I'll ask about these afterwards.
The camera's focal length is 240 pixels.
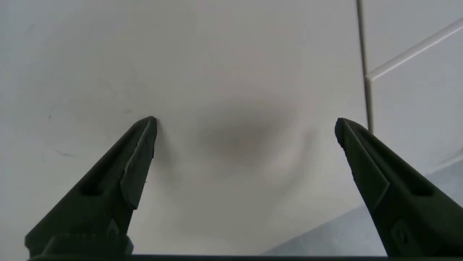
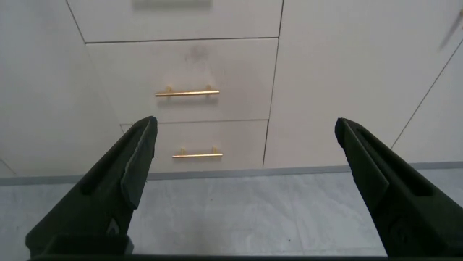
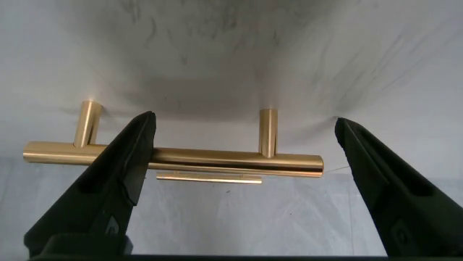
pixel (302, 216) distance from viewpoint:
18.7 inches.
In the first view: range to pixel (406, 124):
8.0 inches.
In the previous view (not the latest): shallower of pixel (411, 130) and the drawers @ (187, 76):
The drawers @ (187, 76).
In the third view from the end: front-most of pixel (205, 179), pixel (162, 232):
Pixel (205, 179).
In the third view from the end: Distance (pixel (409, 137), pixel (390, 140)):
0.9 inches.
